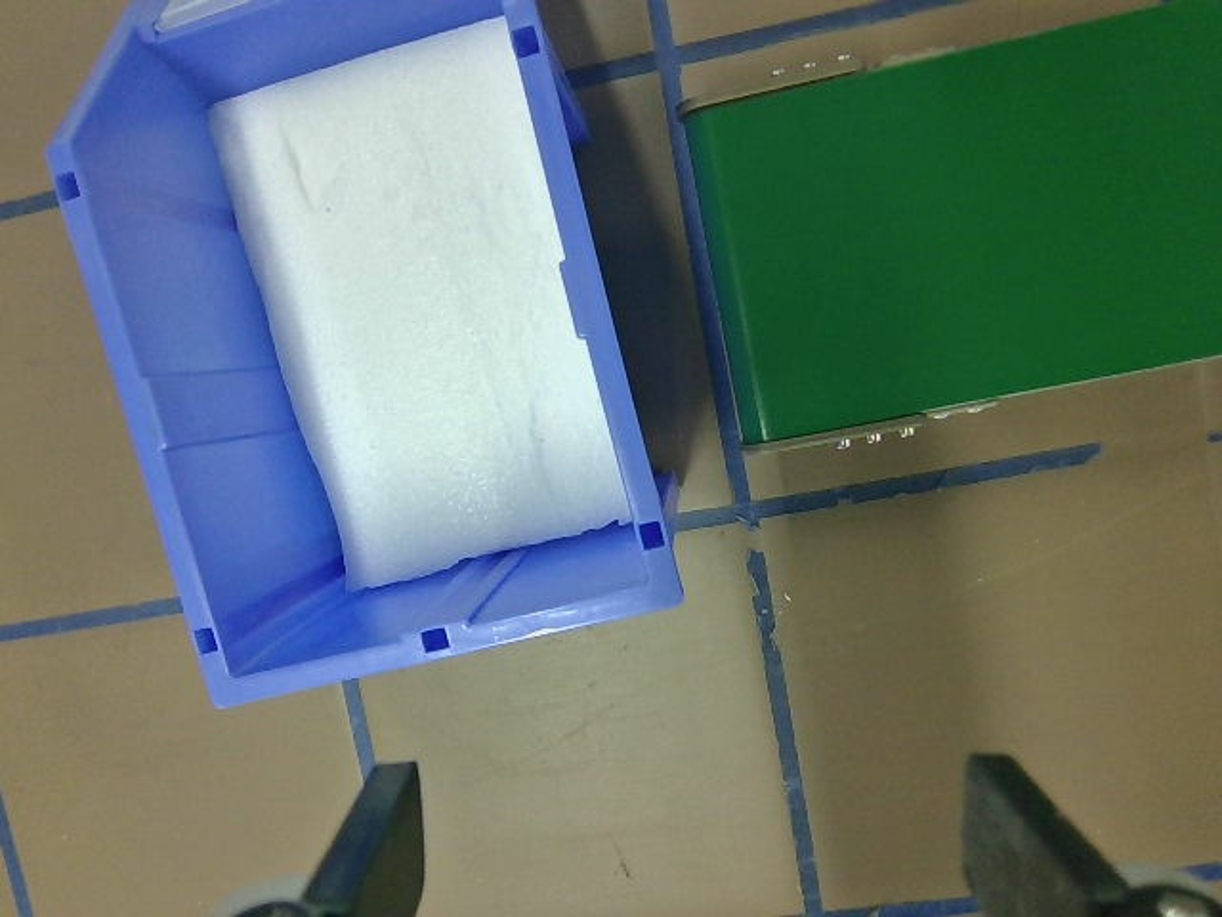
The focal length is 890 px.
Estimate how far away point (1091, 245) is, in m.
0.376
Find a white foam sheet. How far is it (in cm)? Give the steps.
Pixel: (384, 172)
Edges: (353, 59), (490, 551)
Apparent span = sqrt((490 - 353)^2 + (551 - 59)^2) = 511 px
Actual span: about 25.3 cm
Distance = focal length * actual span / apparent span = 890 * 25.3 / 511 = 44.1 cm
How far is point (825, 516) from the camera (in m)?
0.472
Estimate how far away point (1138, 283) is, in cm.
37.5
